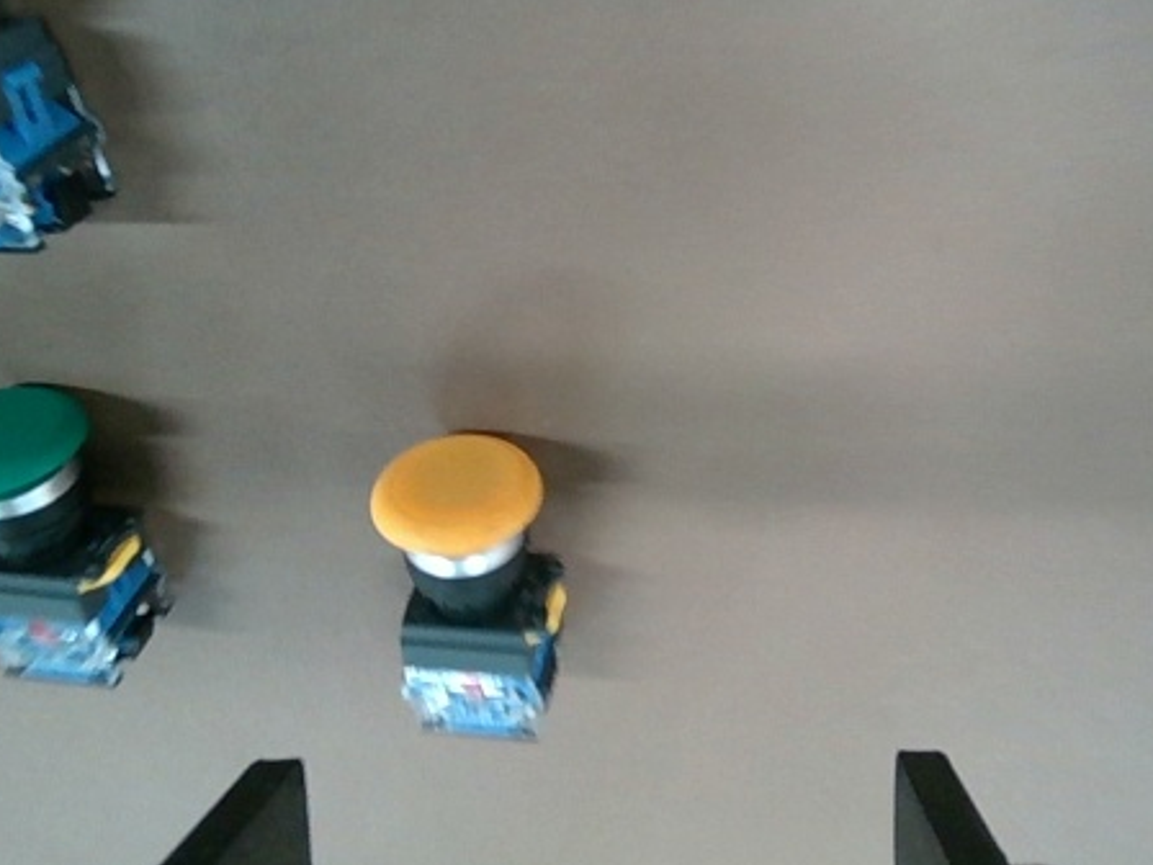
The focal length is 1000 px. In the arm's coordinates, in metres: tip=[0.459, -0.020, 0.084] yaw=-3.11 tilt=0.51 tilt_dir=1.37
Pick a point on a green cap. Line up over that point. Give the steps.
Green cap: pixel (1, 441)
Spot straight below the gripper: (670, 449)
Offset right in the image ≈ -0.157 m
Offset up in the image ≈ 0.008 m
Image right, in the arm's axes = (cos(yaw), sin(yaw)) = (cos(-3.11), sin(-3.11)) = (-1.000, -0.032)
Image up, in the arm's axes = (-sin(yaw), cos(yaw)) = (0.032, -1.000)
Move = offset right · image right + offset up · image up = -0.157 · (-1.000, -0.032) + 0.008 · (0.032, -1.000) = (0.157, -0.003) m
Goal = tip + move = (0.459, -0.020) + (0.157, -0.003) = (0.616, -0.023) m
Distance to move = √(0.157² + (-0.003)²) = 0.157 m
Lined up already (within 0.02 m)? 0.157 ≥ 0.02, so no
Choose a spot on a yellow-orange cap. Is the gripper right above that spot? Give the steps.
Yellow-orange cap: pixel (459, 492)
Spot straight below the gripper: (670, 449)
Offset right in the image ≈ -0.045 m
Offset up in the image ≈ 0.001 m
Image right, in the arm's axes = (cos(yaw), sin(yaw)) = (cos(-3.11), sin(-3.11)) = (-1.000, -0.032)
Image up, in the arm's axes = (-sin(yaw), cos(yaw)) = (0.032, -1.000)
Move = offset right · image right + offset up · image up = -0.045 · (-1.000, -0.032) + 0.001 · (0.032, -1.000) = (0.045, 0.000) m
Goal = tip + move = (0.459, -0.020) + (0.045, 0.000) = (0.504, -0.020) m
Distance to move = √(0.045² + 0.000²) = 0.045 m
Lined up (within 0.02 m)? 0.045 ≥ 0.02, so no
